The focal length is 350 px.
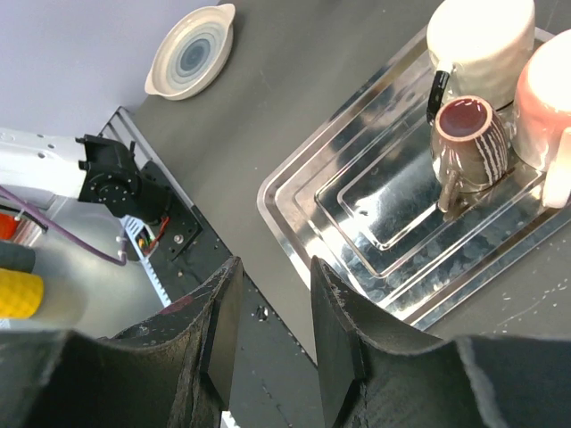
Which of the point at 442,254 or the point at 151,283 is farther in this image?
the point at 151,283

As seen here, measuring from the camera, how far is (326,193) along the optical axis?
423 millimetres

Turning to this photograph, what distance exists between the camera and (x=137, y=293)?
0.541 meters

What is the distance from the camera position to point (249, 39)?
58.8 cm

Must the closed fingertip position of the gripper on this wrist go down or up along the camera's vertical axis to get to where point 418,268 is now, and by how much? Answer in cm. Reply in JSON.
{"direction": "down", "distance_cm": 3.1}

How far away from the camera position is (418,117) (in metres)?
0.391

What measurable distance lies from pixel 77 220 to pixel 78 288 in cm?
14.9

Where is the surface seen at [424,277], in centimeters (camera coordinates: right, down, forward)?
(13.5, 5.9, 33.9)

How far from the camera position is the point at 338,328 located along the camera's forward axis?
8.0cm

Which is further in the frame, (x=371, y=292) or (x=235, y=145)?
(x=235, y=145)

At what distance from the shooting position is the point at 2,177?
0.394 meters

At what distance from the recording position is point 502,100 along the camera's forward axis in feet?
1.103

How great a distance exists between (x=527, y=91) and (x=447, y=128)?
6.0cm

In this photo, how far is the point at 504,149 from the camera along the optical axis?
296 millimetres

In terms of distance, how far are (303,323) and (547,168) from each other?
27.8 cm

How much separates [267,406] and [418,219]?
0.847 feet

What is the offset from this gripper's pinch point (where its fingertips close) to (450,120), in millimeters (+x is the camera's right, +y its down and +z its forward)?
(138, -98, 134)

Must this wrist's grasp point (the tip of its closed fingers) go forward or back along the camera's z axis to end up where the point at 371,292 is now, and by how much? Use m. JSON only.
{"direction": "forward", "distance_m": 0.212}

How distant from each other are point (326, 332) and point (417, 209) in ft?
0.968

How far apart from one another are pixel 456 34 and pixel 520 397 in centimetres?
34.7

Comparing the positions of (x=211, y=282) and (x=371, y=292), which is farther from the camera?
(x=371, y=292)

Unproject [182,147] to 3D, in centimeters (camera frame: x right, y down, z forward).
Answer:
(-17.6, -11.8, 59.5)

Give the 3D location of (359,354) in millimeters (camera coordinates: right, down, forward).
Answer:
(13, 25, 64)

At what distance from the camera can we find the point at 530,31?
0.289m

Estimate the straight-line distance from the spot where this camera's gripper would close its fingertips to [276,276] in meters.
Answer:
0.282

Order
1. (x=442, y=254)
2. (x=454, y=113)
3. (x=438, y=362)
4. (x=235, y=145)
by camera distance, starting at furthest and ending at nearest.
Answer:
1. (x=235, y=145)
2. (x=442, y=254)
3. (x=454, y=113)
4. (x=438, y=362)

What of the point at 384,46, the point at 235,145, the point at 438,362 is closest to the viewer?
the point at 438,362
